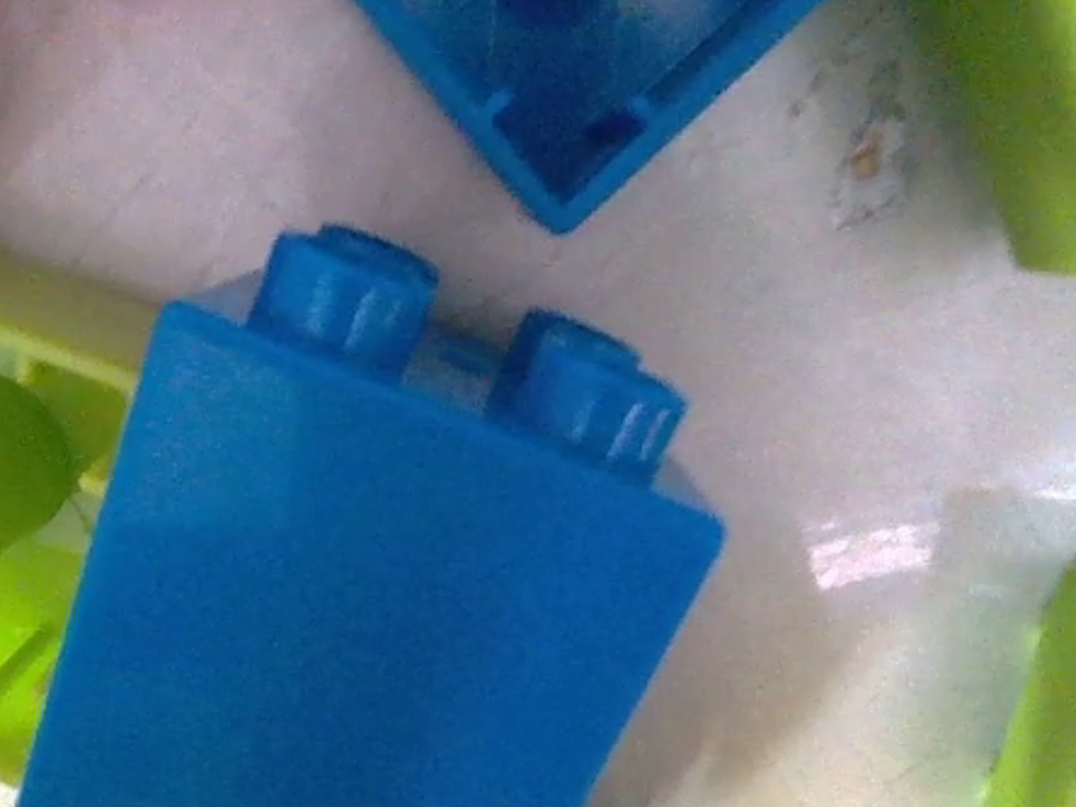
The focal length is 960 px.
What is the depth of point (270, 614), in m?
0.052
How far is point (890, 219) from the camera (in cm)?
7.3
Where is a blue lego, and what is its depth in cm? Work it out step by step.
Location: (401, 558)
Endpoints: (97, 524), (629, 712)
Size in the image = sqrt((629 - 97)**2 + (712 - 524)**2) = 564 px
Real size ~ 3.1 cm
Distance = focal length * real size / size in the image = 960 * 3.1 / 564 = 5.3 cm
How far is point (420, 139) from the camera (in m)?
0.072
